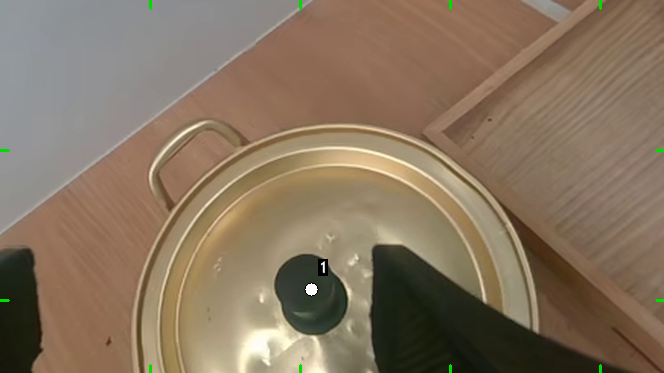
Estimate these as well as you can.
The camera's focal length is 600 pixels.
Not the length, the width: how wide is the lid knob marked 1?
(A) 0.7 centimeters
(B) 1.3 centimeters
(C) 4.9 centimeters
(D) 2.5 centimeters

(D)

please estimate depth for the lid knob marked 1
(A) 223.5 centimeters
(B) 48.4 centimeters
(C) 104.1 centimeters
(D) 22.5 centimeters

(D)

